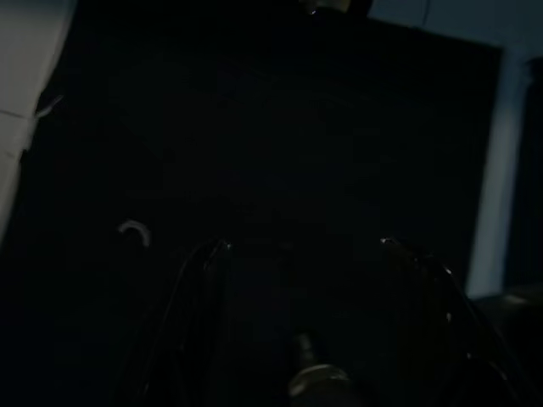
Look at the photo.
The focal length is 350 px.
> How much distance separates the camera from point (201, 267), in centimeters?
8.1 centimeters
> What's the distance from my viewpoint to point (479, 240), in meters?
0.665 meters
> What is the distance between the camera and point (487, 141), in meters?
0.710 meters
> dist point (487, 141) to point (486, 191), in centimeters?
11.0 centimeters
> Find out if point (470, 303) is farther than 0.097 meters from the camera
No
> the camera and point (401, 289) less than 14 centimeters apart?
Yes
